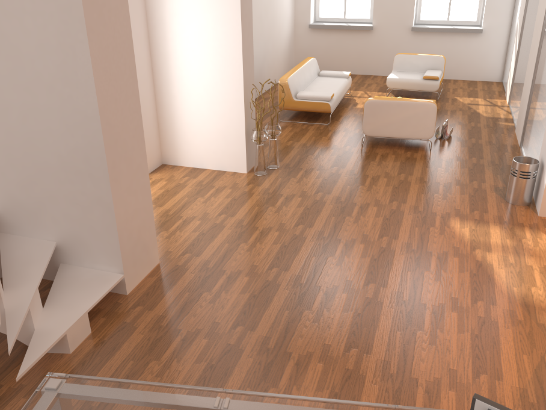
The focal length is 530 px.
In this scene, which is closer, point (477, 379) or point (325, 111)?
point (477, 379)

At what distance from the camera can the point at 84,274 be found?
403cm

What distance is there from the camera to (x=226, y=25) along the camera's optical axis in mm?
5667

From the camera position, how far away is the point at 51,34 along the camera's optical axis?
3362 mm

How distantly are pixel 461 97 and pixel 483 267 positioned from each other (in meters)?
5.82

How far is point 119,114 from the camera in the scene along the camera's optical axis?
372 centimetres

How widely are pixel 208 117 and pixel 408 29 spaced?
6.20m

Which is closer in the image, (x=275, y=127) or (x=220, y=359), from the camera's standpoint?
(x=220, y=359)

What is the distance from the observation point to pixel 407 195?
569cm

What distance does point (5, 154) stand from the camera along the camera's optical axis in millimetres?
3899

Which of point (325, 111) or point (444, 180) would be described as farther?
point (325, 111)

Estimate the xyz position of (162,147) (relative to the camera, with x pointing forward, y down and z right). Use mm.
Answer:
(6556, -710, -1363)

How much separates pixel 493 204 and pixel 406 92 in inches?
191

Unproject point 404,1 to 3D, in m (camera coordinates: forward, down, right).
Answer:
(10.48, -4.01, 2.60)

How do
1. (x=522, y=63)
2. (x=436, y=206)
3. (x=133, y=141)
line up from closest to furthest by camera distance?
(x=133, y=141) < (x=436, y=206) < (x=522, y=63)

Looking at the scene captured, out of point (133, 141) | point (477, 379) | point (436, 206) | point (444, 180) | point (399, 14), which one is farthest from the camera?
point (399, 14)

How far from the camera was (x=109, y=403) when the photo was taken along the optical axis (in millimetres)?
2135

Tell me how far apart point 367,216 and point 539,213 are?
5.50 ft

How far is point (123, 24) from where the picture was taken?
143 inches

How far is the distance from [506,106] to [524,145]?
237cm

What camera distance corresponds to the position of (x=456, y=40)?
34.4 ft

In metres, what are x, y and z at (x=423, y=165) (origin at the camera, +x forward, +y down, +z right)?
(6.48, -0.48, 1.83)

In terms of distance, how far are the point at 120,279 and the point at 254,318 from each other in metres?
1.05
